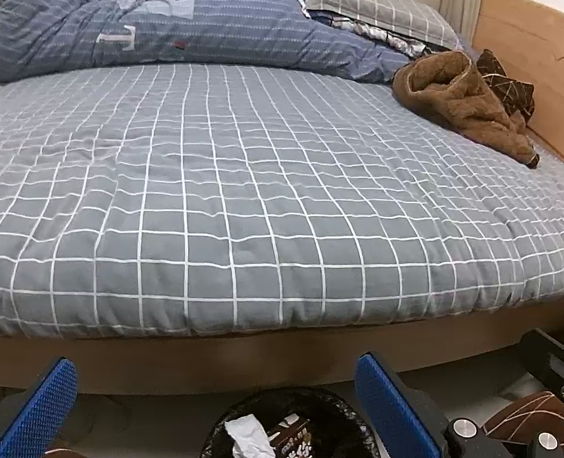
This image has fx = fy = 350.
How do the black-lined trash bin at <361, 439> and point <292, 91> compare, which is closer to the camera?

The black-lined trash bin at <361, 439>

Is point <197, 138> at a shallower depth than point <410, 239>? Write 1 for yes and 0 for no.

0

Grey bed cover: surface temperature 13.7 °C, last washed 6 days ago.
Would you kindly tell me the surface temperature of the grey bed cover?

13.7 °C

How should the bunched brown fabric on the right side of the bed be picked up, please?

Pinch a raised fold gently and lift it slowly so that it doesn't drag the bedding along.

Seen from the camera, which is farther off, the crumpled white tissue at <254, 450> or point <491, 159>?

Point <491, 159>

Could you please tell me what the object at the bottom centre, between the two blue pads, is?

A black-lined trash bin

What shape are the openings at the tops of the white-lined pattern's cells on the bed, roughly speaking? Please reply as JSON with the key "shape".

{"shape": "square"}

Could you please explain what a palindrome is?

A palindrome is a word or phrase that reads the same forwards and backwards, such as "level".

